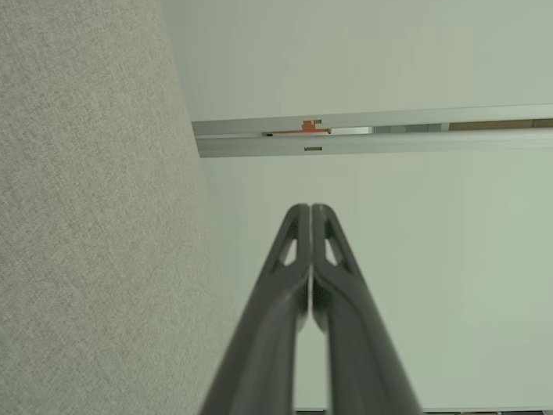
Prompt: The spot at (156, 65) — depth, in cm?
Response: 33.0 centimeters

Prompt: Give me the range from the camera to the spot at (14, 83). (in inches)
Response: 7.1 inches

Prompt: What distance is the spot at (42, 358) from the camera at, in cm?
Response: 19.8 centimeters

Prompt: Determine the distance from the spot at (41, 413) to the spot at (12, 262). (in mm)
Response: 81 millimeters

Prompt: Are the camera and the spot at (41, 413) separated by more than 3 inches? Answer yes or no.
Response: Yes

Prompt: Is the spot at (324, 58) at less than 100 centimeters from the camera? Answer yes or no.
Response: Yes

